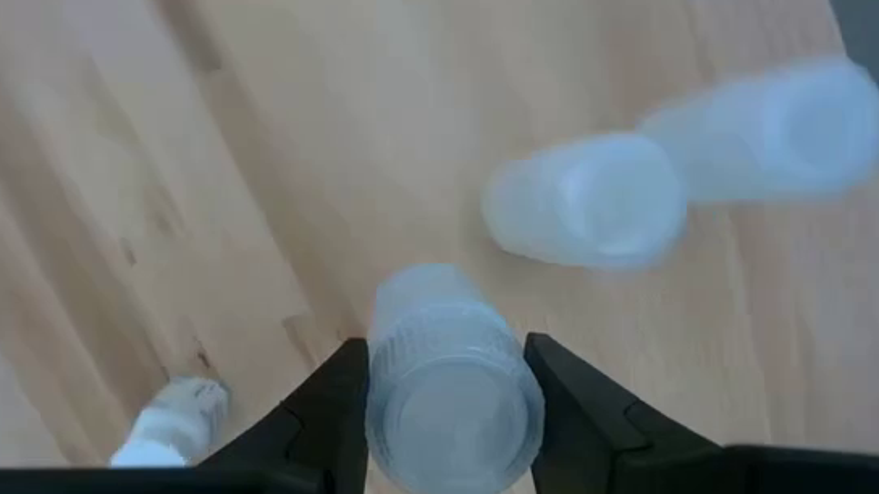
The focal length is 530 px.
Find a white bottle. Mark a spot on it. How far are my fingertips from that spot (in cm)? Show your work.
Where the fingertips would meet: pixel (429, 362), depth ≈ 10.9 cm
White bottle: pixel (450, 406), depth ≈ 8.5 cm
Forward = object depth - fingertip depth = 8.5 - 10.9 = -2.4 cm
Right of the fingertips ≈ 0.1 cm
Down from the fingertips ≈ 0.3 cm
Straight-line distance = sqrt(forward^2 + right^2 + down^2) = sqrt((-2.4)^2 + 0.1^2 + 0.3^2) = 2.4 cm
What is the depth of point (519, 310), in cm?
33.1
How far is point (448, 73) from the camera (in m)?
0.31
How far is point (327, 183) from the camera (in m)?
0.31
